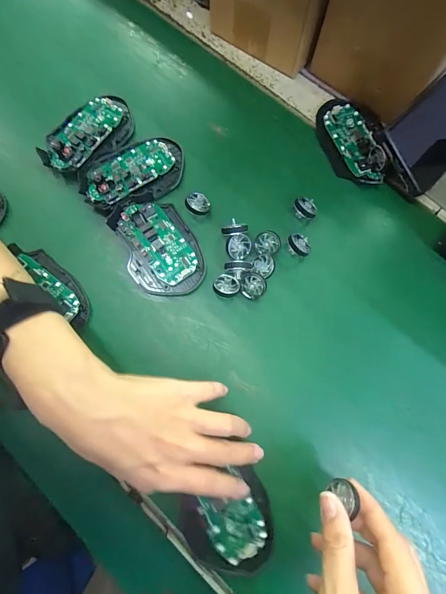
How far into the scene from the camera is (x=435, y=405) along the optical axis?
29.9cm

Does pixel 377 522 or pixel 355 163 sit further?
pixel 355 163

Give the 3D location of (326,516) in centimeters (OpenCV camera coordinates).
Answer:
(6.9, 14.6, 20.3)

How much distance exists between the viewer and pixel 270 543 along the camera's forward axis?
247 millimetres

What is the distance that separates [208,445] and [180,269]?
16.4cm

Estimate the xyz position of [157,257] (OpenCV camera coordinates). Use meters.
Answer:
(-0.068, -0.040, 0.313)

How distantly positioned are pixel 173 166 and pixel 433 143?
15.32 inches

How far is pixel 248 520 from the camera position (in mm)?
252

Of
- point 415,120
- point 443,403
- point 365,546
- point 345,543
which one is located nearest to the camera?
point 345,543

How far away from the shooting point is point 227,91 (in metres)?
0.391

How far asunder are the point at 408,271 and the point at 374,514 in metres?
0.227

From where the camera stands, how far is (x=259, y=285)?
0.982 ft

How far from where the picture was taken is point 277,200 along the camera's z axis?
0.341 m

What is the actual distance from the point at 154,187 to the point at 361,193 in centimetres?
23.0

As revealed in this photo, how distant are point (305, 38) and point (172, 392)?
1.598ft

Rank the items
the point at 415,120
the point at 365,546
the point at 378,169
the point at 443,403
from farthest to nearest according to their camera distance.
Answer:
the point at 415,120 > the point at 378,169 > the point at 443,403 > the point at 365,546

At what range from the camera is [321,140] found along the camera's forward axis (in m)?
0.358

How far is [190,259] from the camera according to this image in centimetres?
31.2

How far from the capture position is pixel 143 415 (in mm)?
211

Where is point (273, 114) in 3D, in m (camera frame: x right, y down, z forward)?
(0.062, -0.222, 0.372)

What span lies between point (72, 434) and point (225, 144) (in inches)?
12.93

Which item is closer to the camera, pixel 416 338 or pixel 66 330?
pixel 66 330

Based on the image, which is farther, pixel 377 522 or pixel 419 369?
pixel 419 369
